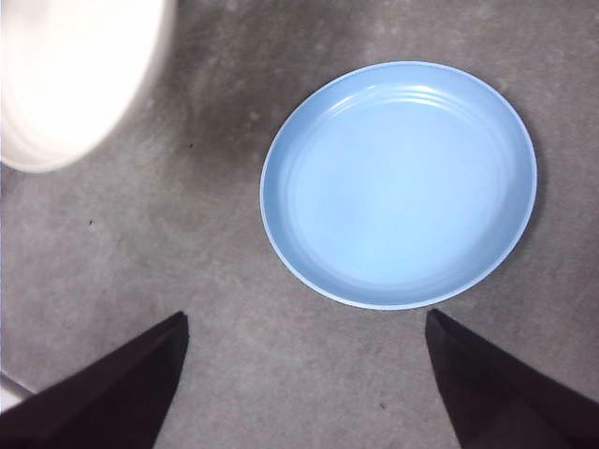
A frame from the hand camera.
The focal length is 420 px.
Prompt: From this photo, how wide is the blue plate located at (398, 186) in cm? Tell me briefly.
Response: To fit around the blue plate located at (398, 186), the fingers should spread 19.5 centimetres.

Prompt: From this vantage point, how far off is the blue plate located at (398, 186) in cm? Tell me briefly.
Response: In this image, the depth of the blue plate located at (398, 186) is roughly 32.6 centimetres.

